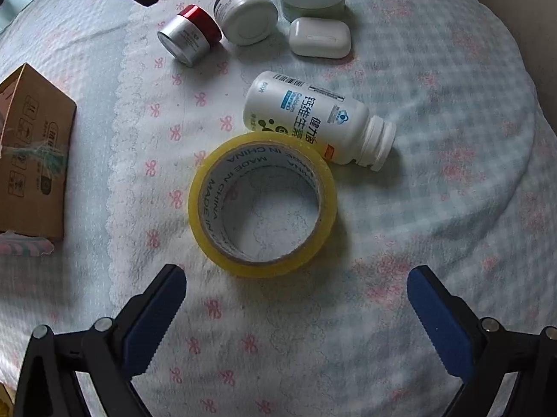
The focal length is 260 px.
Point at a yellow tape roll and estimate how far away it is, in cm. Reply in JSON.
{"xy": [242, 154], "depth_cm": 17.7}
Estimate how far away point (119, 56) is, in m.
0.232
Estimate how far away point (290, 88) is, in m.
0.169
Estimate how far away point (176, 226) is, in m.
0.195
